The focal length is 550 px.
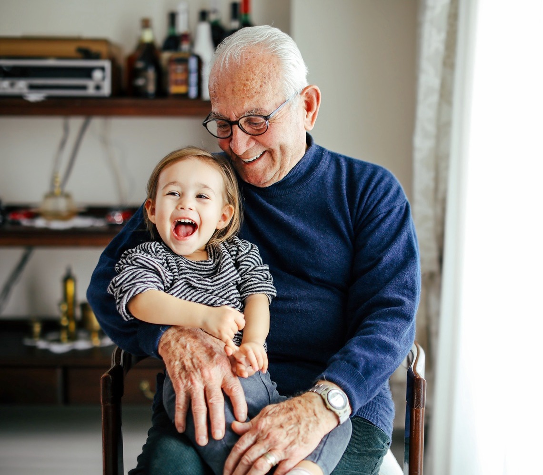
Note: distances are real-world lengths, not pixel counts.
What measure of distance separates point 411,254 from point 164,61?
1.99 metres

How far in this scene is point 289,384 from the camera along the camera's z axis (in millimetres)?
1372

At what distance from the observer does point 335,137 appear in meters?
2.81

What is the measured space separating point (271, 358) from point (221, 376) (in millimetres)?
290

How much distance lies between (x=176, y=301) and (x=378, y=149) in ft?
6.19

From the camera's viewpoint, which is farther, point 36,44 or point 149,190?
point 36,44

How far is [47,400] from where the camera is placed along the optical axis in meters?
2.74

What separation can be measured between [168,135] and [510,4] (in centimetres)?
197

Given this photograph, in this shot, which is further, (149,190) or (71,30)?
(71,30)

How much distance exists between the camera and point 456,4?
2342mm

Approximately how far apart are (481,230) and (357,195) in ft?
2.23

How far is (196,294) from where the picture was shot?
1263mm

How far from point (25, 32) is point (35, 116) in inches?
21.0

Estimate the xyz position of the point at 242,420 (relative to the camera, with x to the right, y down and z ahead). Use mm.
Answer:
(-60, 377, 1134)

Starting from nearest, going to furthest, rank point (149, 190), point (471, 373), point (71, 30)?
point (149, 190), point (471, 373), point (71, 30)

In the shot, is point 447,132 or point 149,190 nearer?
point 149,190

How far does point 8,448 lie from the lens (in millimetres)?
2727

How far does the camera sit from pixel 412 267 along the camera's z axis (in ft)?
4.48

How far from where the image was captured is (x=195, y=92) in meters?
2.77

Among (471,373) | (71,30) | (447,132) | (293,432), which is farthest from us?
(71,30)

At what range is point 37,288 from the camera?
3.23m

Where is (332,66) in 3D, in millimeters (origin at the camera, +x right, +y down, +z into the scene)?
(309, -865, 2781)

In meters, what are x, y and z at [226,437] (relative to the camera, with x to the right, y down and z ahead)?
(-0.09, 0.40, 1.11)
